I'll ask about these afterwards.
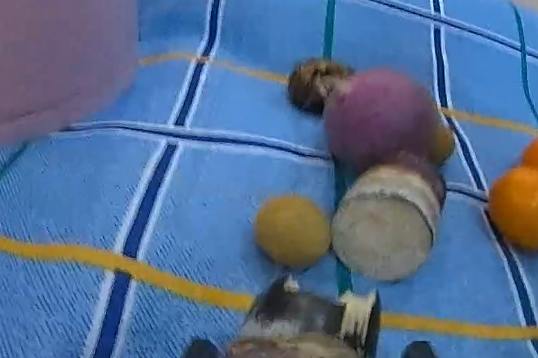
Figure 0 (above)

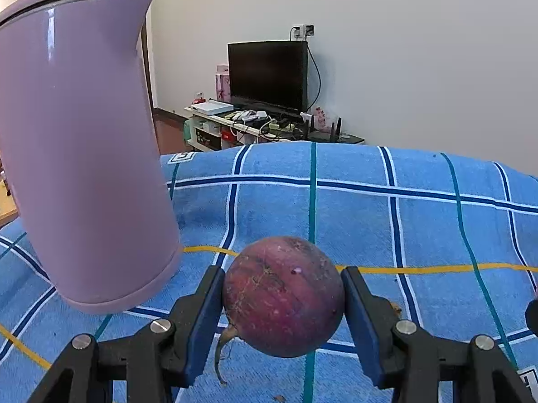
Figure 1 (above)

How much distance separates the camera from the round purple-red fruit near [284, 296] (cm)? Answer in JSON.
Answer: {"answer_cm": 9.0}
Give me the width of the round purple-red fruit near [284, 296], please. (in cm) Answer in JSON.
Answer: {"answer_cm": 4.6}
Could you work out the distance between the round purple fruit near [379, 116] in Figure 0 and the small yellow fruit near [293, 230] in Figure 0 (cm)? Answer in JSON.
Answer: {"answer_cm": 5.5}
